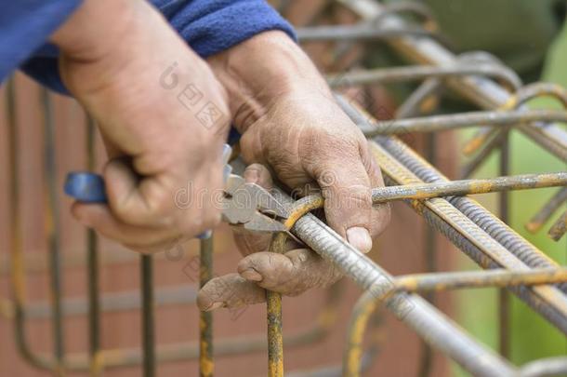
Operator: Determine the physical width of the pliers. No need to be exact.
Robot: ~5 centimetres
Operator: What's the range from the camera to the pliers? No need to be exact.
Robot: ~104 centimetres
